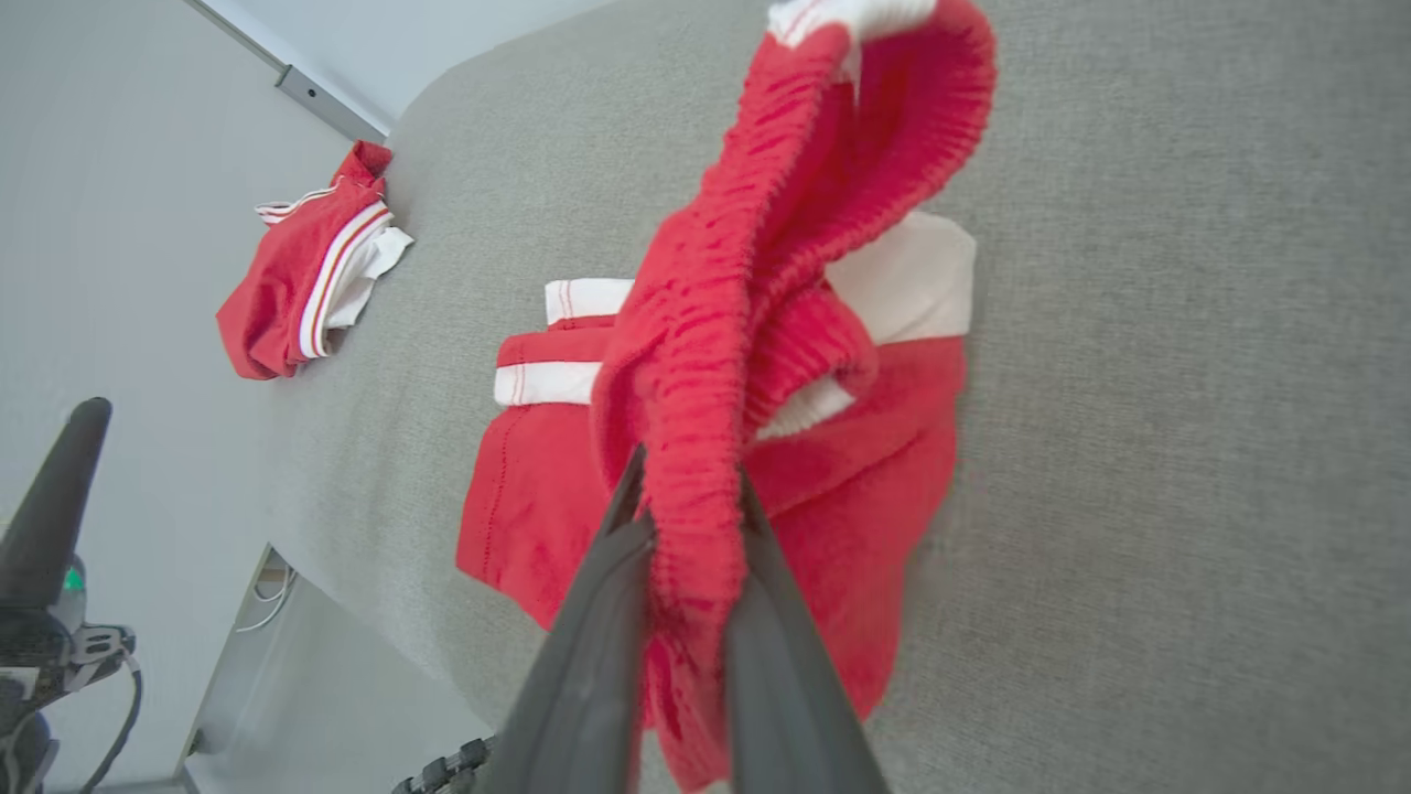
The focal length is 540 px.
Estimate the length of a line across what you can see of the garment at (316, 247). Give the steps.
Actual span ≈ 22.8 cm
Endpoints: (233, 366), (386, 150)
Span in pixels = √((386 − 233)² + (366 − 150)²) = 265 px
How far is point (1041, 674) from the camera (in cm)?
13.7
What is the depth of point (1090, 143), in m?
0.169
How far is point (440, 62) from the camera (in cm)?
73.7
